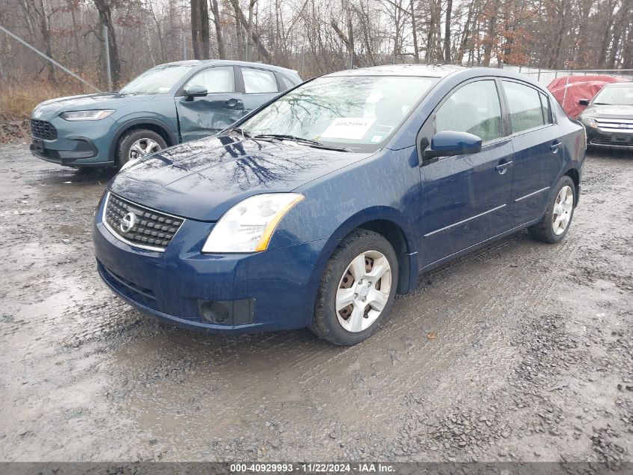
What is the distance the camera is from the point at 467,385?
2.81m

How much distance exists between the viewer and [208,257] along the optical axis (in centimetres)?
259

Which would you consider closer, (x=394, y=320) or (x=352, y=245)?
(x=352, y=245)

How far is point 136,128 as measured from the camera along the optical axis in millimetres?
7076

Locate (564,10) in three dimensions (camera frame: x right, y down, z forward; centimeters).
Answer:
(1737, -1592, 3573)

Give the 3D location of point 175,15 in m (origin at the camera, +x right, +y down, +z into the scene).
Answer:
(-7.64, -12.05, 27.68)

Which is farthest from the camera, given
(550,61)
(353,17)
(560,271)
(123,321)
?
(550,61)

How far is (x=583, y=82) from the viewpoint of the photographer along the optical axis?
50.1 ft

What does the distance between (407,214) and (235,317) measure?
128 centimetres

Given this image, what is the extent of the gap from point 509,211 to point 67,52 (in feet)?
58.4

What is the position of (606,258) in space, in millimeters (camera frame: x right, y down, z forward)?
(2717, 197, 4779)

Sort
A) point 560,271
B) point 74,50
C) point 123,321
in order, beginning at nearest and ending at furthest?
point 123,321, point 560,271, point 74,50

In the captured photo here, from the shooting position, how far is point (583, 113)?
11043mm

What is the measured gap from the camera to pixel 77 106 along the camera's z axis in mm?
6701

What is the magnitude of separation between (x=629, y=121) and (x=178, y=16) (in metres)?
24.6

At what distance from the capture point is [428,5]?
23.8 meters

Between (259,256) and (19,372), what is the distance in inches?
58.8

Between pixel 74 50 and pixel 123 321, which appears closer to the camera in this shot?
pixel 123 321

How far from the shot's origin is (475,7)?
2679cm

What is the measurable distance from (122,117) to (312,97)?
3.73 metres

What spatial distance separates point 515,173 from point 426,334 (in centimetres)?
168

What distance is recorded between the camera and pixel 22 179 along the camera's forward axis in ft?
24.1

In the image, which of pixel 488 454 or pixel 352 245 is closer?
pixel 488 454
